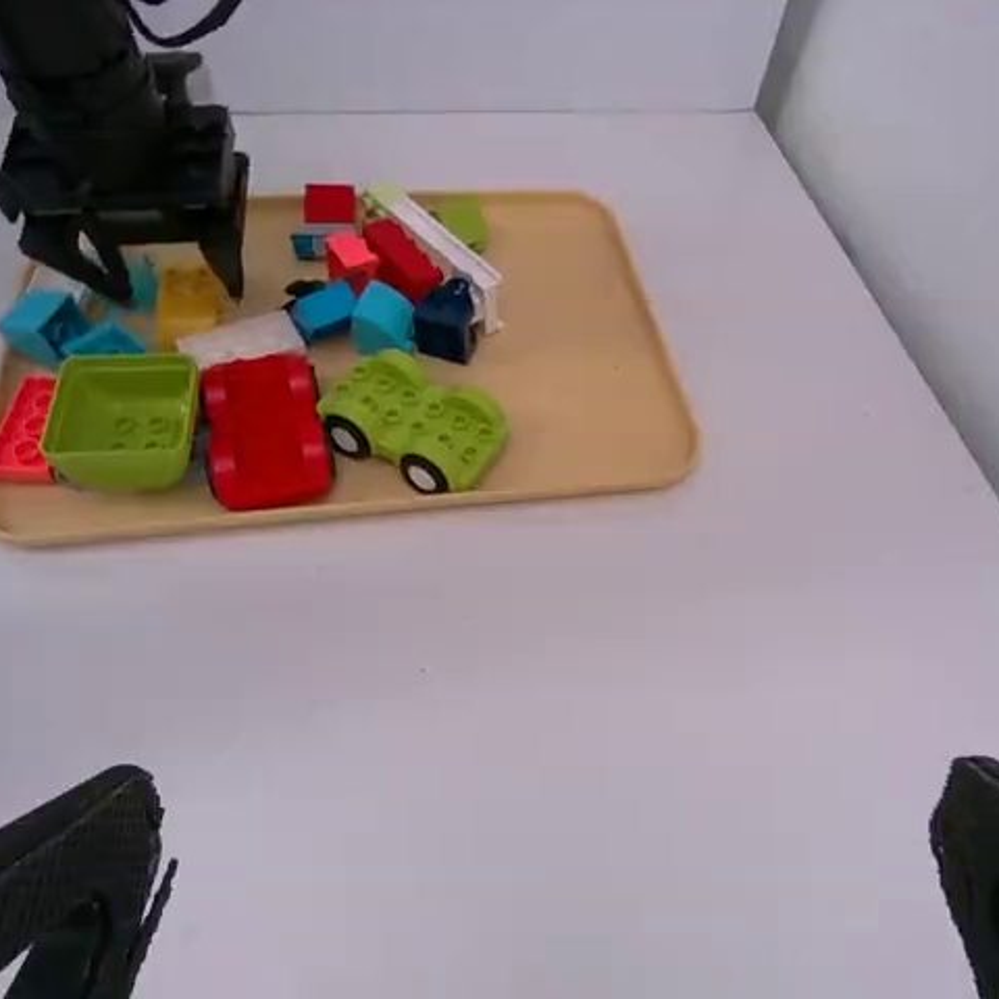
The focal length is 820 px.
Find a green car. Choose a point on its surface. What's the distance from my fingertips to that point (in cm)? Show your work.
Where the fingertips would meet: at (553, 808), depth: about 9.5 cm
Green car: at (442, 436), depth: about 43.2 cm
Ahead = object depth - fingertip depth = 43.2 - 9.5 = 33.7 cm
Right of the fingertips: about -5.6 cm
Down from the fingertips: about -7.4 cm
Total distance = sqrt(ahead^2 + right^2 + down^2) = sqrt(33.7^2 + (-5.6)^2 + (-7.4)^2) = 35.0 cm
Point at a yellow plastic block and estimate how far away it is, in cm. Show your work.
Pixel: (192, 296)
Edge pixels: (157, 308), (225, 308)
Span in pixels = 225 - 157 = 68 px
Physical span: about 3.8 cm
Distance = focal length * physical span / span in pixels = 820 * 3.8 / 68 = 45.8 cm
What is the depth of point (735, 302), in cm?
56.3
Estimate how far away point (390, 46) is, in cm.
61.7
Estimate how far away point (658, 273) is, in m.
0.572
